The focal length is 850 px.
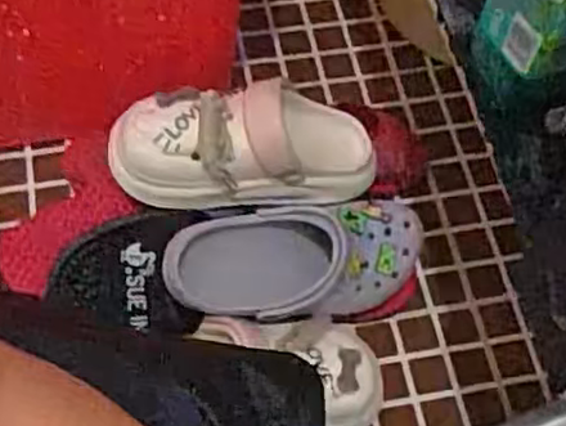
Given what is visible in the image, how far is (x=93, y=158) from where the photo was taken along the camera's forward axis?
0.97 meters

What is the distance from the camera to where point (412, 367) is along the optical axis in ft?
2.73

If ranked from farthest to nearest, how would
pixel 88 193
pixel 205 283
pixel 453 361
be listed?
pixel 88 193
pixel 453 361
pixel 205 283

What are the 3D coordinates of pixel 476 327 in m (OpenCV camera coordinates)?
(0.198, 0.117, 0.864)

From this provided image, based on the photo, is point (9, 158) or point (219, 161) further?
point (9, 158)

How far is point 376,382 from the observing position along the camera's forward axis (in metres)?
0.77

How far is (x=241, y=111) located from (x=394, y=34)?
0.37 m

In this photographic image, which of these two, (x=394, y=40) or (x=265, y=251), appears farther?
(x=394, y=40)

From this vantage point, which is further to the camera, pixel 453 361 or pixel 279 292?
pixel 453 361

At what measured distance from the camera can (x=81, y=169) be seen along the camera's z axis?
978mm

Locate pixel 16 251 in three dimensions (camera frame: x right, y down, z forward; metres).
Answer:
(-0.319, 0.046, 1.007)

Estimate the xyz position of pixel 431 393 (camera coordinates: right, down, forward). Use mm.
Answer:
(144, 175, 817)

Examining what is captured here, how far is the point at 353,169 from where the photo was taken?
32.57 inches

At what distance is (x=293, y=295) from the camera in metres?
0.72

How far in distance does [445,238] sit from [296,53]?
0.31 m

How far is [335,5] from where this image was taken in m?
1.08

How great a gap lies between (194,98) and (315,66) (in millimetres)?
323

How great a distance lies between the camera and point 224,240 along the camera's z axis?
2.391 feet

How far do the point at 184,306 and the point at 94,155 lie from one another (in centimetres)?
31.0

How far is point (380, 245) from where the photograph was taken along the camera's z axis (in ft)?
2.53

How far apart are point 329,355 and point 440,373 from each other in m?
0.14

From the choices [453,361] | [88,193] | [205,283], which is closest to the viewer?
[205,283]

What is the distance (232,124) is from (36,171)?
0.942ft
